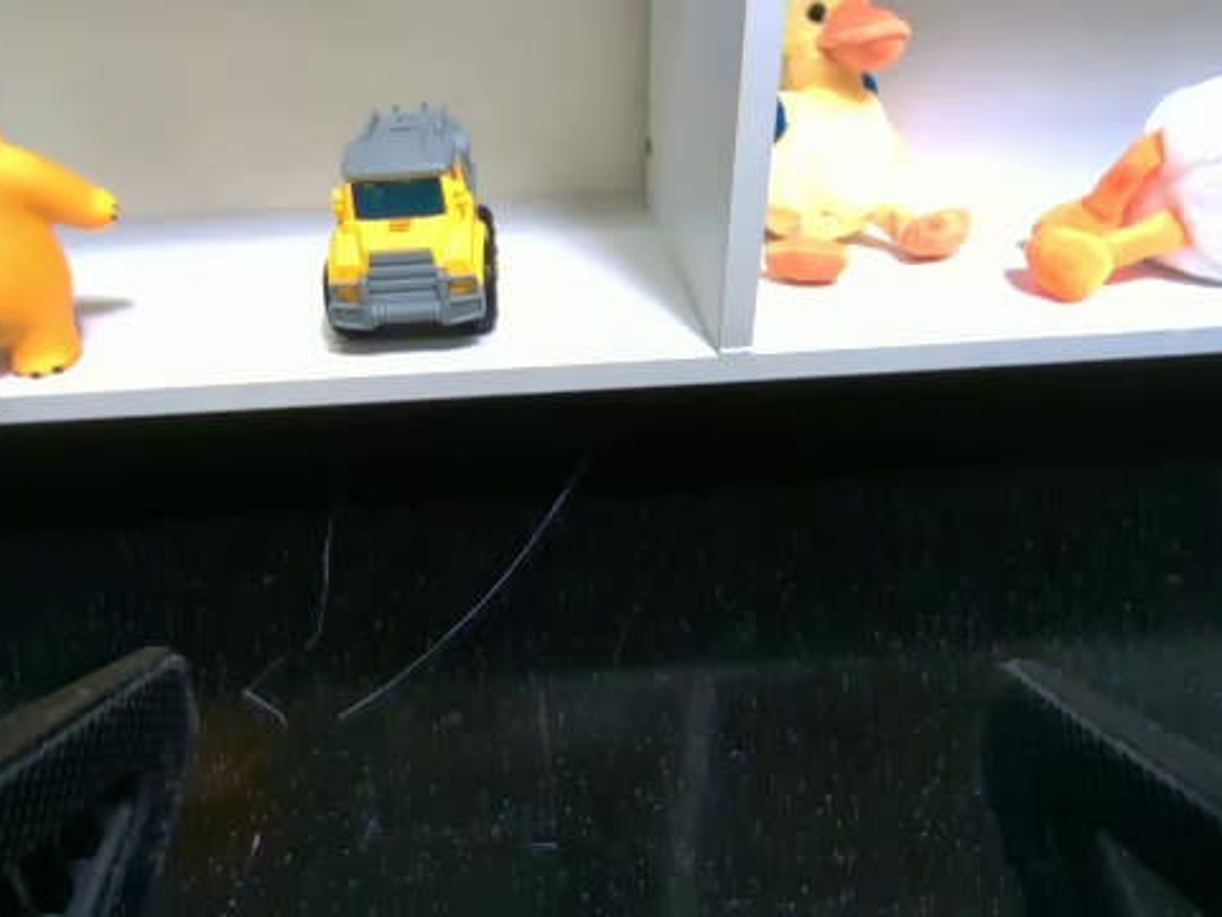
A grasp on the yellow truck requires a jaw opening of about 5.6cm.
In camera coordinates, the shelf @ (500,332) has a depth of 32.1cm.
